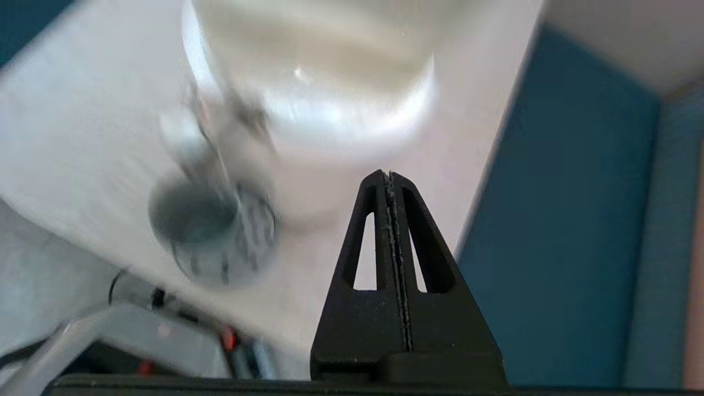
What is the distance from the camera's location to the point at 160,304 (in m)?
0.920

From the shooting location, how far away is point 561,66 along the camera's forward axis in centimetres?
104.4

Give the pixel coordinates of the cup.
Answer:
(193, 223)

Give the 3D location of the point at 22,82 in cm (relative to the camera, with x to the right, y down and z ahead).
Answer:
(-43.4, -15.4, 46.6)

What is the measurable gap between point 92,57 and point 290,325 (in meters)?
0.465

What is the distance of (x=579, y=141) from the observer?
38.20 inches

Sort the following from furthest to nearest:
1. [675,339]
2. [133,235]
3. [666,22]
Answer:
[666,22]
[675,339]
[133,235]

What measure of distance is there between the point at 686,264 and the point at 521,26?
0.674m

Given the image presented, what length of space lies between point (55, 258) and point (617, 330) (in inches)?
61.04

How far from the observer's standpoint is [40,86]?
470mm

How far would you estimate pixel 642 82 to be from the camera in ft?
3.541

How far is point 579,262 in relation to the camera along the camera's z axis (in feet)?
2.825

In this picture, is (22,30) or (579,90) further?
(579,90)

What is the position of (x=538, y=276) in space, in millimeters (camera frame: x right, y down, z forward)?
(440, 181, 830)

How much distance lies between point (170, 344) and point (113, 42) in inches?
27.02

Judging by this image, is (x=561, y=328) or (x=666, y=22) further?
(x=666, y=22)

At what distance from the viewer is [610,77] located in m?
1.065

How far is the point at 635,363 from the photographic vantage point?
80.6 cm
